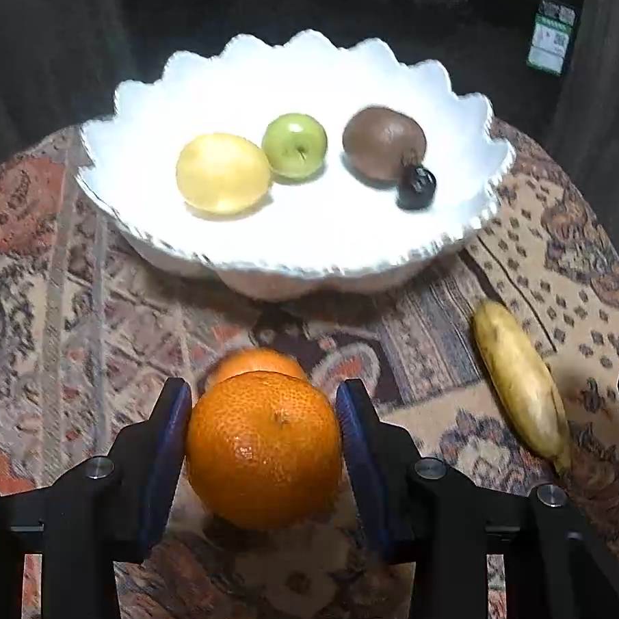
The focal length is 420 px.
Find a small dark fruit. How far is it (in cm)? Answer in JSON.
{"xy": [418, 180], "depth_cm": 25.9}
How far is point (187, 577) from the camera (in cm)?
15.0
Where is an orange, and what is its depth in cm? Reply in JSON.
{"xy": [262, 449], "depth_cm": 9.9}
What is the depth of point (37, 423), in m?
0.199
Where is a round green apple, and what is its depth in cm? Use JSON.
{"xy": [296, 143], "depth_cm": 27.5}
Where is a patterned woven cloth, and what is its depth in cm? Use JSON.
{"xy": [37, 338], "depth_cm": 23.5}
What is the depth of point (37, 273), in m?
0.269
